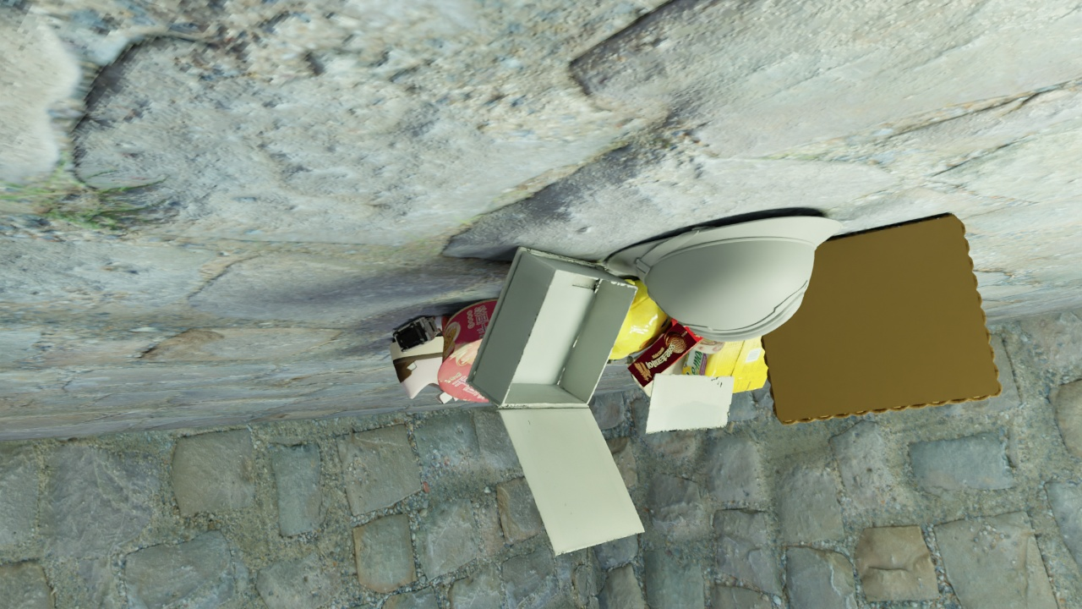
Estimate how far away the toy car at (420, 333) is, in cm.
117.3
